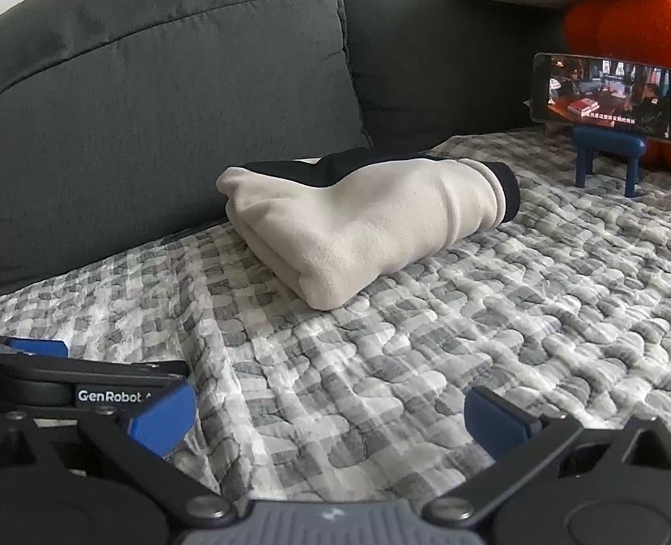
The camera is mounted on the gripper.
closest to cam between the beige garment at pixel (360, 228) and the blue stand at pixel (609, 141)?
the beige garment
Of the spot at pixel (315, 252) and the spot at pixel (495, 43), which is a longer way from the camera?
the spot at pixel (495, 43)
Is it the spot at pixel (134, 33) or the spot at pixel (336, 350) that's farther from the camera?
the spot at pixel (134, 33)
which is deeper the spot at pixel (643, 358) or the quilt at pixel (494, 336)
the quilt at pixel (494, 336)
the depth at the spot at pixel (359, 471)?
145 millimeters
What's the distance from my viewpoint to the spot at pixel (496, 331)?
203 millimeters
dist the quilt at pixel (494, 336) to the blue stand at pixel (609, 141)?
244 millimeters
